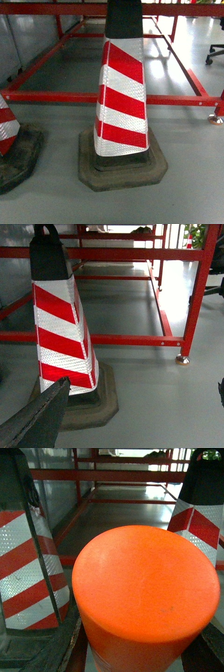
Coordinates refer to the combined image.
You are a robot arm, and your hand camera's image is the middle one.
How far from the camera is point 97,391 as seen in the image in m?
0.738

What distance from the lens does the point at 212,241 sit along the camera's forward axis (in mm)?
685

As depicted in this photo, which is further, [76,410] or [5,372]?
[5,372]

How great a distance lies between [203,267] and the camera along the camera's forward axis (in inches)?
29.02

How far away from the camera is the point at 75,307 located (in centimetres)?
60.6

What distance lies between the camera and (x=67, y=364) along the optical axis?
0.662m

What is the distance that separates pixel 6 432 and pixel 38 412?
0.011m

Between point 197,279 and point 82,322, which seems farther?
point 197,279

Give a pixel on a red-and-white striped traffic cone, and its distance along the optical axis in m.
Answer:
(63, 331), 0.618 m

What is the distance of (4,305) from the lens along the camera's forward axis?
1.569 m

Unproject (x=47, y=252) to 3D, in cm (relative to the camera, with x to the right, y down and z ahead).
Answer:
(-17.5, -22.9, 53.3)

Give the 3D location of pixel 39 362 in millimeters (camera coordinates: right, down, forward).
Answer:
(-244, 91, 655)

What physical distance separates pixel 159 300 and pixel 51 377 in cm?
107.9

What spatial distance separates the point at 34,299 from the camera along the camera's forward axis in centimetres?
57.6

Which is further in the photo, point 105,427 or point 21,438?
point 105,427

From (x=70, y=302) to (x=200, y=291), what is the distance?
559 mm

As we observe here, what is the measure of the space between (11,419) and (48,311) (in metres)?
0.554

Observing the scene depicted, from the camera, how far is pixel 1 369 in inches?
40.54
